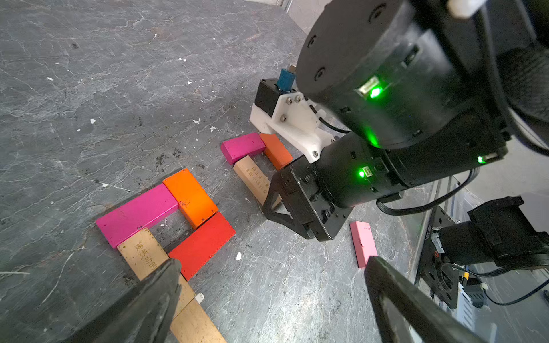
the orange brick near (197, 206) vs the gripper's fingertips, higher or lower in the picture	higher
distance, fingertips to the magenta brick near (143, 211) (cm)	14.7
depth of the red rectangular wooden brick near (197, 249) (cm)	18.1
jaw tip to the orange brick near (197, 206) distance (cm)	13.3
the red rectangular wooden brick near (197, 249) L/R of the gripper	left
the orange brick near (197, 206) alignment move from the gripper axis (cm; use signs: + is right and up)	[-8.0, -4.0]
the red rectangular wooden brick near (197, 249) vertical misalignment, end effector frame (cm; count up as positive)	-6.1
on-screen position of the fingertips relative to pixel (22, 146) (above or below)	below
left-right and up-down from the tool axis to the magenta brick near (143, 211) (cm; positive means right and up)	[-12.1, -2.9]
